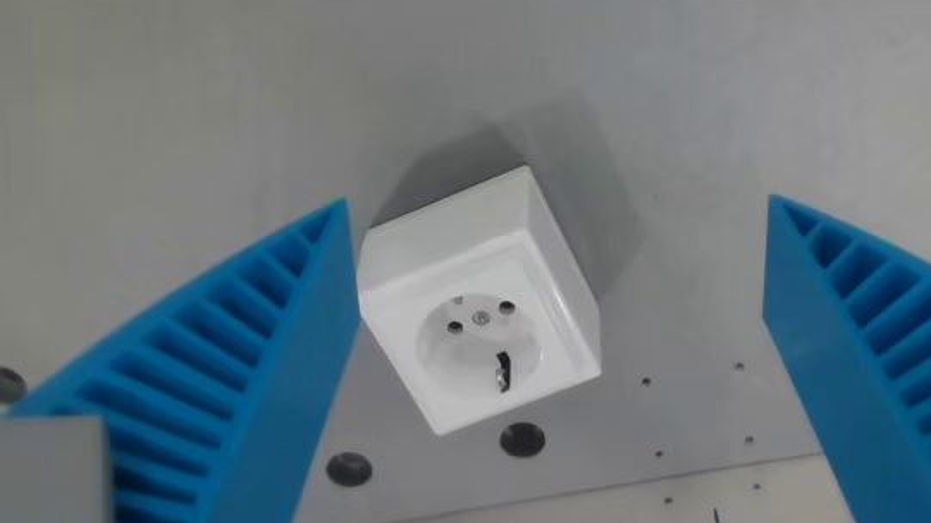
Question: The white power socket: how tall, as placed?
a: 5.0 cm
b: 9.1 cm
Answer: a

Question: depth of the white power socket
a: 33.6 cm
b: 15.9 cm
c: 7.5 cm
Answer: a

